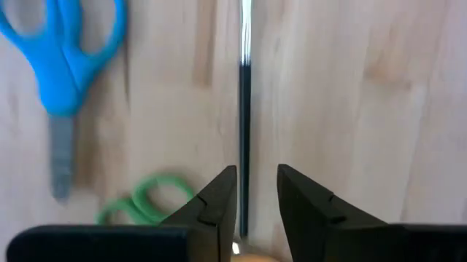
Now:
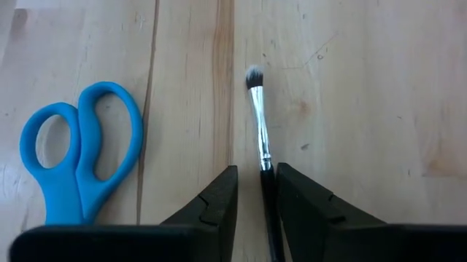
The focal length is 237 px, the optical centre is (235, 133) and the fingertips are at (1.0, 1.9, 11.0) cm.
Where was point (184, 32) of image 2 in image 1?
out of view
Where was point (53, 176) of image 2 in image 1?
[36, 46]
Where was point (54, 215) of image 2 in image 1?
[46, 91]
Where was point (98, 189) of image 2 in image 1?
[87, 64]
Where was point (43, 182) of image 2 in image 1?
[25, 51]
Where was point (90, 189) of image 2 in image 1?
[79, 63]
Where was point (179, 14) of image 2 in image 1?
out of view
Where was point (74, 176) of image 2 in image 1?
[61, 49]
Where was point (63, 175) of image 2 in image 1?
[47, 46]
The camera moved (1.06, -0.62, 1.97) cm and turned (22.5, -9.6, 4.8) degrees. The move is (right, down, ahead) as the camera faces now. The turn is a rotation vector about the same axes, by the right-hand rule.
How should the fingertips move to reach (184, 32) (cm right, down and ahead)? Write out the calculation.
Match in image 1: out of view, so can't triangulate
Depth by eye ≈ 12.7 cm
Right of the camera = (x − centre x) × depth ÷ focal length = (184 − 235) × 12.7 ÷ 237 = -2.7 cm
Down from the camera = (y − centre y) × depth ÷ focal length = (32 − 133) × 12.7 ÷ 237 = -5.4 cm
Offset = (right, down, depth) − fingertips = (-2.7, -5.4, 12.7) − (1.0, 1.9, 11.0) = (-3.7, -7.3, 1.7) cm
Between the fingers? no
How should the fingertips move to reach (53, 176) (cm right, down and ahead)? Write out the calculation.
Match in image 1: (36, 46)
Lens distortion: small
Without the rotation = (36, 46) rotated by (-22.5, 9.6, -4.8) degrees = (101, 159)
Shift in x = 101 − 53 = 48 px
Pixels from centre = 101 − 235 = -134 px
Depth = (focal length × move right − pixels from centre × move ahead) ÷ shift = (237 × 1.06 − (-134) × 1.97) ÷ 48 = (251.22 − (-263.98)) ÷ 48 = 515.2 ÷ 48 = 10.7 cm
Right of the camera = (x − centre x) × depth ÷ focal length = (53 − 235) × 10.7 ÷ 237 = -8.2 cm
Down from the camera = (y − centre y) × depth ÷ focal length = (176 − 133) × 10.7 ÷ 237 = 1.9 cm
Offset = (right, down, depth) − fingertips = (-8.2, 1.9, 10.7) − (1.0, 1.9, 11.0) = (-9.2, 0.0, -0.3) cm
Between the fingers? no
